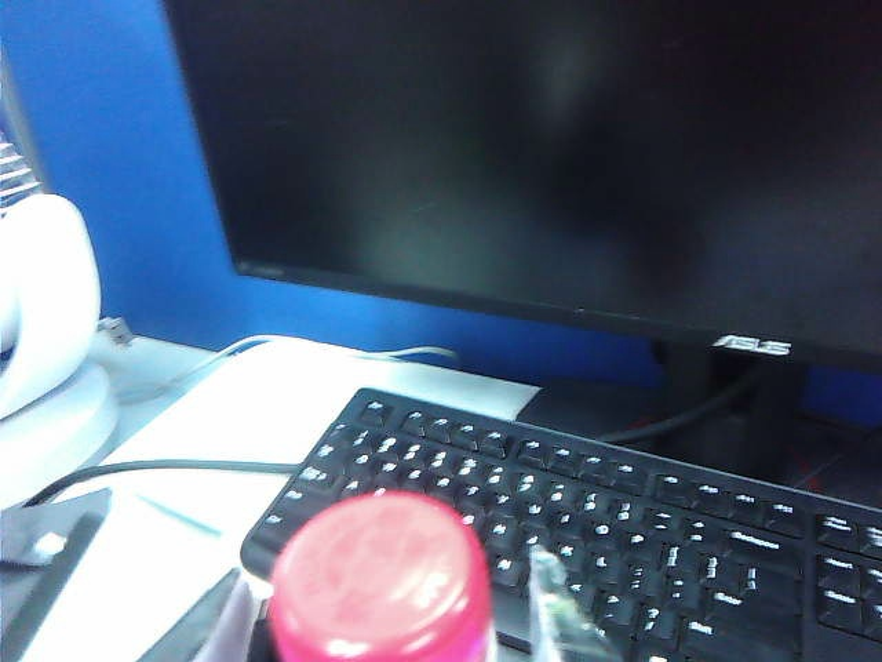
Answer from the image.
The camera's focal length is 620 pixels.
Q: How far must the arm move sideways so the gripper is aligned with the monitor at (550, 164)? Reply in plain English.
A: It comes to 5.1 cm to the right.
Q: how much to nudge the hand left or right for the keyboard at (660, 524)
Reply in plain English.
A: Something like 12.1 cm to the right.
Q: How far ahead, along the approach direction, is the monitor at (550, 164) from the gripper fingers? Reply in plain English.
A: Still 22.6 cm.
Q: Euclidean distance, fingertips → the cap at (382, 578)? Reply in plain English.
A: I'd put it at 0.6 cm.
